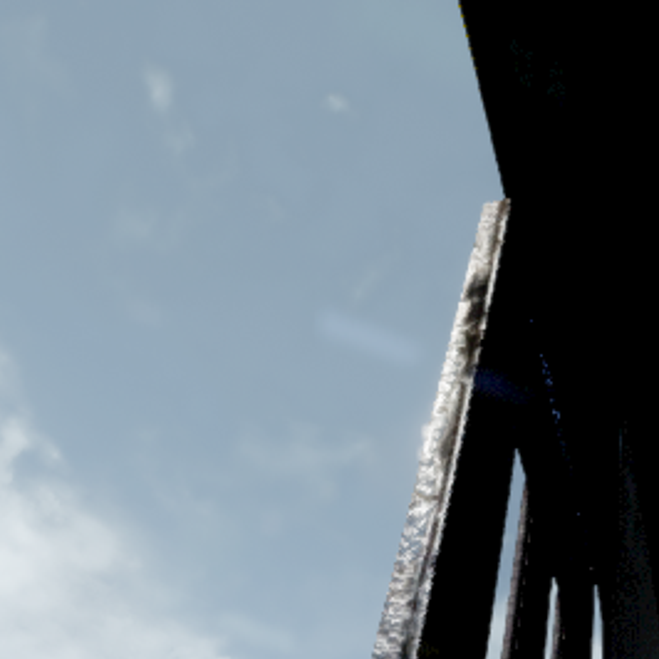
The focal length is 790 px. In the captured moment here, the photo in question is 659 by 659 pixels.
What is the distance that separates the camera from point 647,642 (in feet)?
24.1

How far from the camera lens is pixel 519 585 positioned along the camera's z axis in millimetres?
5697

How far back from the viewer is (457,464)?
4333 mm

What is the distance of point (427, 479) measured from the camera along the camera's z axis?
4.30 meters

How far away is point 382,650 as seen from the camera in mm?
3443

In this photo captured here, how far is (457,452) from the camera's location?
14.4 ft

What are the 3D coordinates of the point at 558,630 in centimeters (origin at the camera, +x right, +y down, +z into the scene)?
(213, 282, 695)

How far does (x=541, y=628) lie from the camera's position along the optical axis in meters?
6.08

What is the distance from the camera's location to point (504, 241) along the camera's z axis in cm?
616

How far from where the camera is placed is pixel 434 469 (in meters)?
4.34

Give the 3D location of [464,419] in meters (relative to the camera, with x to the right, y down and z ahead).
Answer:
(0.78, 0.58, 4.60)
